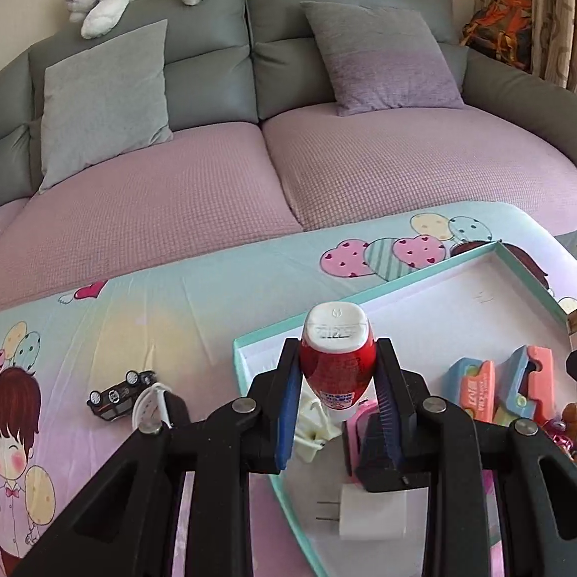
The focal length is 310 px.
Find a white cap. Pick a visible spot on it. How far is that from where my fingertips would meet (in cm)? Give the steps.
Where the fingertips would meet: at (333, 349), depth: about 13.1 cm
White cap: at (337, 328), depth: about 11.0 cm
Forward = object depth - fingertip depth = 11.0 - 13.1 = -2.1 cm
Right of the fingertips: about 0.1 cm
Down from the fingertips: about -1.4 cm
Straight-line distance = sqrt(forward^2 + right^2 + down^2) = sqrt((-2.1)^2 + 0.1^2 + (-1.4)^2) = 2.5 cm
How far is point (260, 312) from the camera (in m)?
0.293
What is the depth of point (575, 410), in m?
0.173
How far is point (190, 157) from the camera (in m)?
0.557
